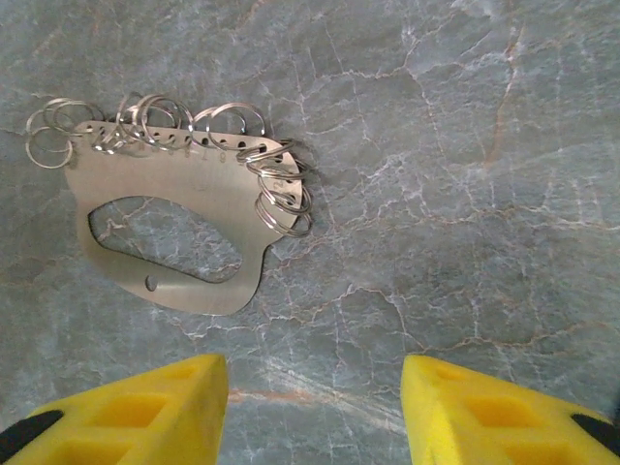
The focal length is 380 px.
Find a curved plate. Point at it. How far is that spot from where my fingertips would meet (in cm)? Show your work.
Where the fingertips would meet: at (315, 371), depth ~ 9.3 cm
Curved plate: at (199, 178), depth ~ 16.8 cm
Forward = object depth - fingertip depth = 16.8 - 9.3 = 7.5 cm
Right of the fingertips ~ -5.1 cm
Down from the fingertips ~ -5.8 cm
Distance = sqrt(forward**2 + right**2 + down**2) = sqrt(7.5**2 + (-5.1)**2 + (-5.8)**2) = 10.8 cm
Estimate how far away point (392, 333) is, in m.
0.133
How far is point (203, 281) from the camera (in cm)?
16.9
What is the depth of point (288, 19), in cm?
14.7
